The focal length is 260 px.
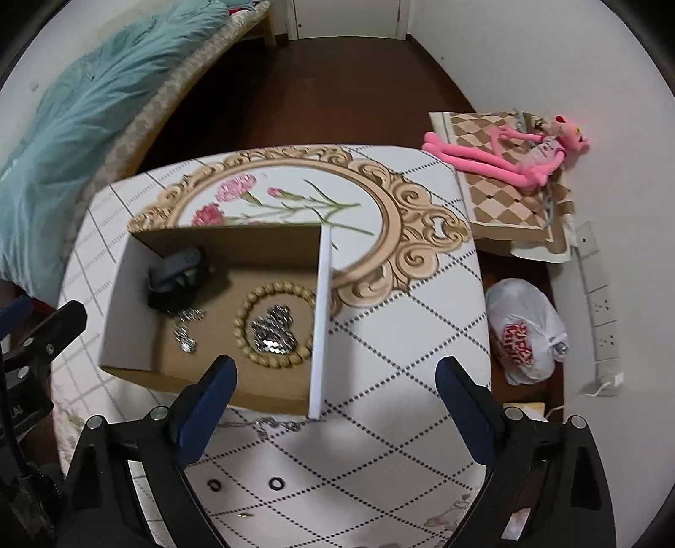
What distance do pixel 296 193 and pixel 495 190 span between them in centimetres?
53.3

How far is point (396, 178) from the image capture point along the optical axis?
0.857ft

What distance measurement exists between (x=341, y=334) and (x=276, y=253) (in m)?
0.08

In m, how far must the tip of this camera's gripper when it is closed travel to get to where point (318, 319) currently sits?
0.03

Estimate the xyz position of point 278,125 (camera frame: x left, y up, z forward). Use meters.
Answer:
(0.243, 0.676, 0.925)

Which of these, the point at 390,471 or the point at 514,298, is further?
the point at 514,298

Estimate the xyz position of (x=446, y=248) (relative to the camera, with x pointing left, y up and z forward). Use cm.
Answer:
(-10.6, 3.7, 23.2)

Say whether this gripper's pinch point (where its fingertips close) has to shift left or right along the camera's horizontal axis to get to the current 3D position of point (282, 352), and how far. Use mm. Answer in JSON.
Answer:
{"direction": "left", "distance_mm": 44}

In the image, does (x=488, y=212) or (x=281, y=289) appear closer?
(x=281, y=289)

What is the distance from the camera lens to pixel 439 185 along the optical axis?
0.26m

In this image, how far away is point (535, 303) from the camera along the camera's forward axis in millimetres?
515

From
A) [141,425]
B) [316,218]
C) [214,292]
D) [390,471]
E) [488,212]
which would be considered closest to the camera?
[141,425]

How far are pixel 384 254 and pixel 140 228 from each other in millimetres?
293

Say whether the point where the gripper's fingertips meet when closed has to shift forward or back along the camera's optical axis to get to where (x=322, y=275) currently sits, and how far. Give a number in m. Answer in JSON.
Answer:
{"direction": "forward", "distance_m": 0.022}

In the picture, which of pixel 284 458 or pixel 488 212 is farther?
pixel 488 212

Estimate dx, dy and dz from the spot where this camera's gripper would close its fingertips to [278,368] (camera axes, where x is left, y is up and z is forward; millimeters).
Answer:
(48, -30, 71)

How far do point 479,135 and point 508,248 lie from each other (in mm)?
356

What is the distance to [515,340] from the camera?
46.5 cm

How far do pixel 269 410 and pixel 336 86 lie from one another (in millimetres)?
1409

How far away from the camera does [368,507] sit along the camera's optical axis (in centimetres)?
16.0

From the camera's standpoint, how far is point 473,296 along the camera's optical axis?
0.22 meters

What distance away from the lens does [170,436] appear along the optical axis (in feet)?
0.19

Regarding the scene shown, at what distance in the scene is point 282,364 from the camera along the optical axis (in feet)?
0.65

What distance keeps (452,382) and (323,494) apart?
0.536 ft

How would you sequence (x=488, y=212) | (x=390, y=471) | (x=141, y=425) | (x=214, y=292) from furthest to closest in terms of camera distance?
(x=488, y=212)
(x=214, y=292)
(x=390, y=471)
(x=141, y=425)

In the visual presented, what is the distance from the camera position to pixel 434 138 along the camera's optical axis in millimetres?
556

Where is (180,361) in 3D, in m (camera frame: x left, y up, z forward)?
(0.143, -0.069, 0.202)
